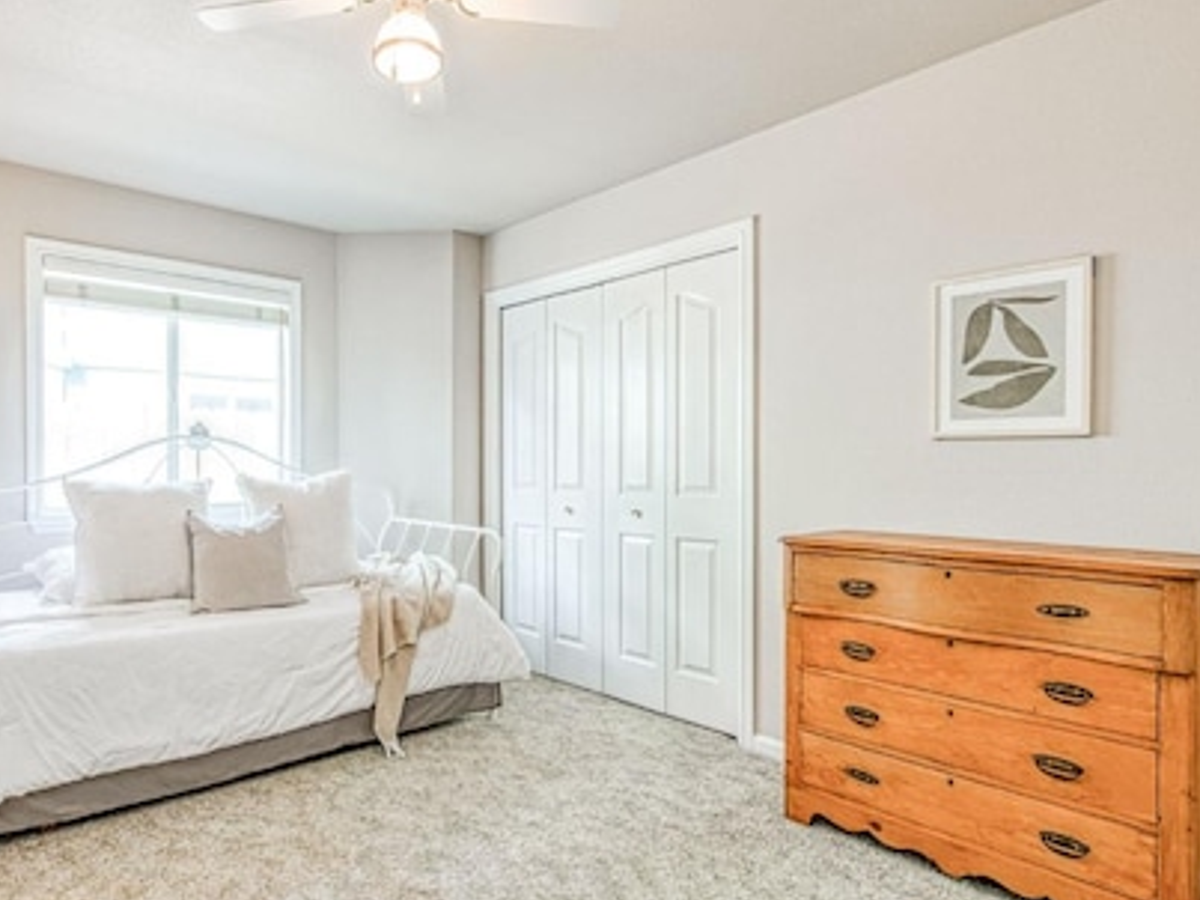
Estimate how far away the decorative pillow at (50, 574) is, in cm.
330.1
